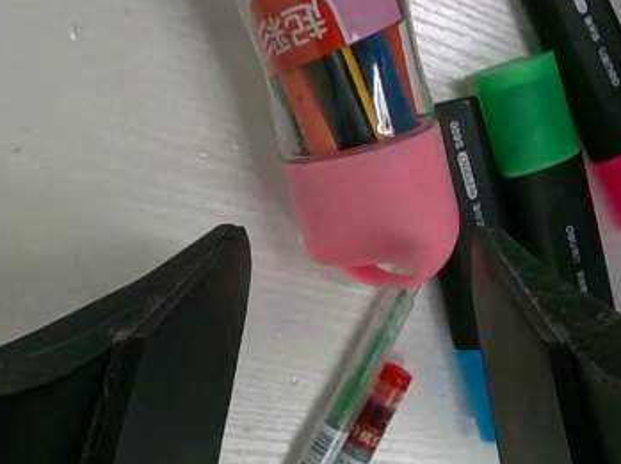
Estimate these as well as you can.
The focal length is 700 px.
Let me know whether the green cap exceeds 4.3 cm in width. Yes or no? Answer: no
